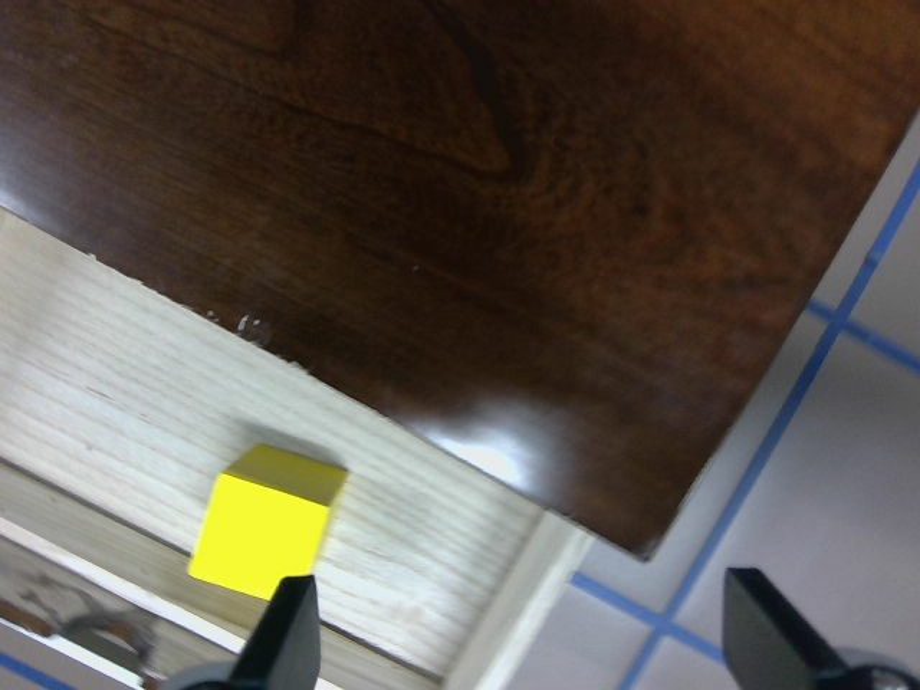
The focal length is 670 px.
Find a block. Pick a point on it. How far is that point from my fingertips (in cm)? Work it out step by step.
Where the fingertips would meet: at (515, 586), depth ≈ 16.0 cm
Block: at (273, 499), depth ≈ 29.1 cm
Ahead = object depth − fingertip depth = 29.1 − 16.0 = 13.1 cm
Right of the fingertips ≈ -9.5 cm
Down from the fingertips ≈ 0.9 cm
Straight-line distance = √(ahead² + right² + down²) = √(13.1² + (-9.5)² + 0.9²) = 16.2 cm
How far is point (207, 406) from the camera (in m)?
0.33
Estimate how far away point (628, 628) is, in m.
0.47
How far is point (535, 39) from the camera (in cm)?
23.5
